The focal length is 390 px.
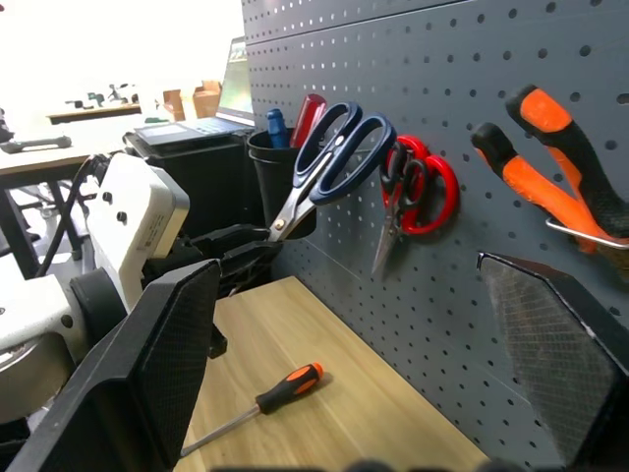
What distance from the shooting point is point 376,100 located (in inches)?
14.50

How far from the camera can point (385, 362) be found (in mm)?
481

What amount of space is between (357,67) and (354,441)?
0.372 m

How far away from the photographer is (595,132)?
0.688 ft

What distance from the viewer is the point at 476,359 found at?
34.4 centimetres

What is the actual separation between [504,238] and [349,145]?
13.2cm

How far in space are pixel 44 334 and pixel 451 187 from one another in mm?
283

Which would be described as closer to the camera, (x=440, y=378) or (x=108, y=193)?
(x=108, y=193)

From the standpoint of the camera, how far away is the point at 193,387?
8.4 cm

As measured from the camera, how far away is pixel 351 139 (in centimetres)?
27.3

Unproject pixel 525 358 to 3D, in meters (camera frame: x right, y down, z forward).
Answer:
(0.048, 0.027, 0.085)

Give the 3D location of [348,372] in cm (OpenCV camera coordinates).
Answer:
(4.8, 16.6, 47.4)

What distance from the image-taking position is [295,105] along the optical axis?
52.3 cm

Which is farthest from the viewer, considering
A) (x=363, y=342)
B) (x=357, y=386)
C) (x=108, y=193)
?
(x=363, y=342)

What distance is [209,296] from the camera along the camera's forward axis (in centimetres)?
9.8

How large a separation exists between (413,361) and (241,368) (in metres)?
0.215

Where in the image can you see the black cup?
[280,187]
